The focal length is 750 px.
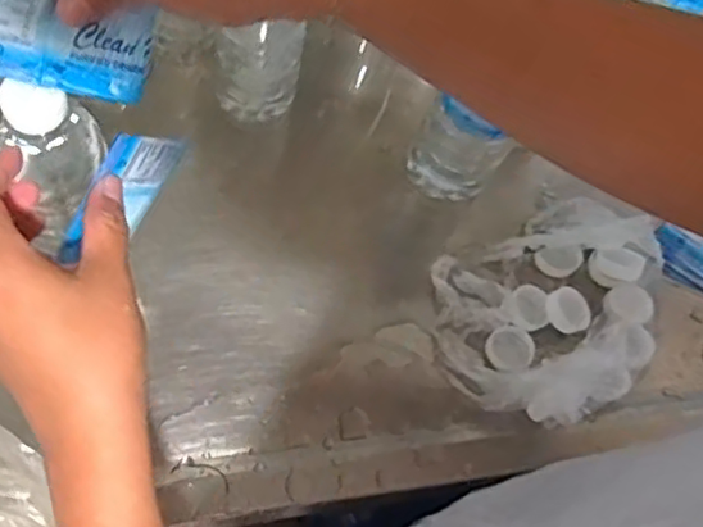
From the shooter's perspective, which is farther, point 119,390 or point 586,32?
point 586,32

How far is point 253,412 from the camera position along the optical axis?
499mm

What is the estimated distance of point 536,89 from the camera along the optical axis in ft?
1.08

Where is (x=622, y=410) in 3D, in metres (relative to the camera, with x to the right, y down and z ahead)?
(0.177, 0.099, 0.539)

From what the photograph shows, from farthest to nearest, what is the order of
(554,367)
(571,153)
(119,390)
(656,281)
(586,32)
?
1. (656,281)
2. (554,367)
3. (571,153)
4. (586,32)
5. (119,390)

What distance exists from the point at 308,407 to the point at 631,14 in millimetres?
300

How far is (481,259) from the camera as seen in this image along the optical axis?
0.57m

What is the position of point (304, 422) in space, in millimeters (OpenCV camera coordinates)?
(-32, 107, 503)

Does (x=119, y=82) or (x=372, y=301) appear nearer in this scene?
(x=119, y=82)

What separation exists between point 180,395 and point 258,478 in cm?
7.7

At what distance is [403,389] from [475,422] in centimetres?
5.1

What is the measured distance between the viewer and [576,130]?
1.128ft

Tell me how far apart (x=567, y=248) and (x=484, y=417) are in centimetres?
14.1

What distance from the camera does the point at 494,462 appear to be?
50.8cm

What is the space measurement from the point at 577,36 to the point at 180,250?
32.6cm

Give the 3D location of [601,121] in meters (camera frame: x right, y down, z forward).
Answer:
(0.100, -0.058, 0.338)

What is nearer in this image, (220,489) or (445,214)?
(220,489)

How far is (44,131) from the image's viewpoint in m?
0.34

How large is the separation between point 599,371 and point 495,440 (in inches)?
3.30

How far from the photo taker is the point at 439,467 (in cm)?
49.9

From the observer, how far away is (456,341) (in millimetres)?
540

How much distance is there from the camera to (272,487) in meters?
0.48

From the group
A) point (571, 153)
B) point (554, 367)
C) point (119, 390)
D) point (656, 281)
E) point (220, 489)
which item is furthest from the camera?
point (656, 281)
